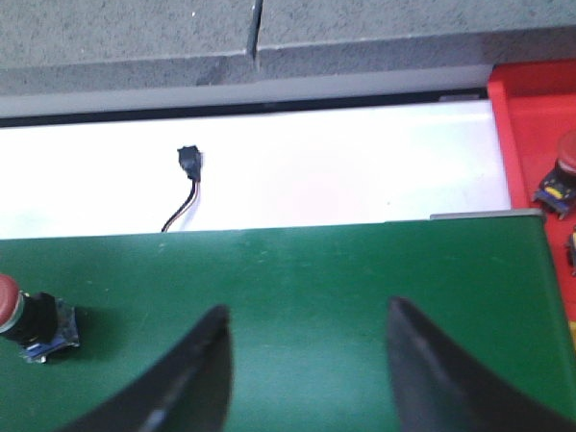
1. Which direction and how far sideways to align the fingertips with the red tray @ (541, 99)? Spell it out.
Right: nine inches.
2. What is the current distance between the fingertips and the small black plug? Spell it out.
Fifteen inches.
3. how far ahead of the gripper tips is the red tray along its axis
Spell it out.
Fifteen inches.
